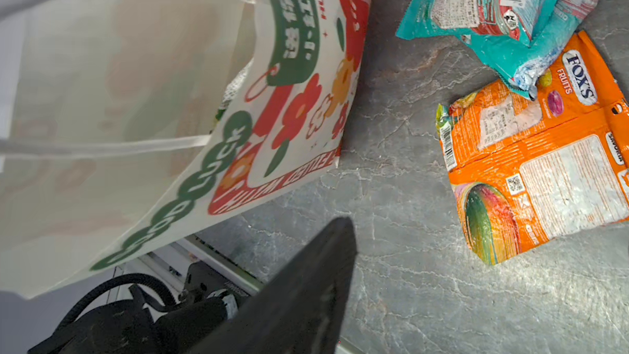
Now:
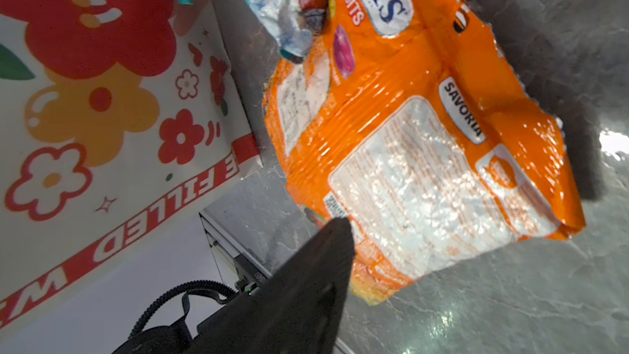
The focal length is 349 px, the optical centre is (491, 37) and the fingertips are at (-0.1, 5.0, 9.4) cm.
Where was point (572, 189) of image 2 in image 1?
out of view
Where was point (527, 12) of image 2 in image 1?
out of view
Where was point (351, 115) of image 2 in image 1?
[553, 135]
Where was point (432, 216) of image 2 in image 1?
[586, 196]
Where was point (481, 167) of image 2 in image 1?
[619, 175]
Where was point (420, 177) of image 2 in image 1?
[586, 174]
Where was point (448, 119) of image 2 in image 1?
[608, 150]
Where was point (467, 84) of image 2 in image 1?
[617, 137]
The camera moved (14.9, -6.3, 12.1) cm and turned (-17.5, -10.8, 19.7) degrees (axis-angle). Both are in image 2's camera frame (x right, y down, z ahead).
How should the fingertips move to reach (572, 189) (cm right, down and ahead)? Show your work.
Same point in image 1: out of view, so can't triangulate
Depth by eye ≈ 10.0 cm
Right of the camera ≈ 2.3 cm
Down from the camera ≈ 4.1 cm
From the fingertips = (right, down, depth) − fingertips = (2.3, 4.1, 10.0) − (-0.1, 5.0, 9.4) = (2.4, -0.9, 0.6) cm
Between the fingers? maybe
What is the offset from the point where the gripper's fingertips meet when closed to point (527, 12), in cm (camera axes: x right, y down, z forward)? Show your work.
Same point in image 1: out of view, so can't triangulate
Depth by eye ≈ 10.8 cm
Right of the camera = (x − centre x) × depth / focal length = (527 − 491) × 10.8 / 349 = 1.1 cm
Down from the camera = (y − centre y) × depth / focal length = (12 − 37) × 10.8 / 349 = -0.8 cm
From the fingertips = (right, down, depth) − fingertips = (1.1, -0.8, 10.8) − (-0.1, 5.0, 9.4) = (1.2, -5.8, 1.4) cm
Between the fingers? no
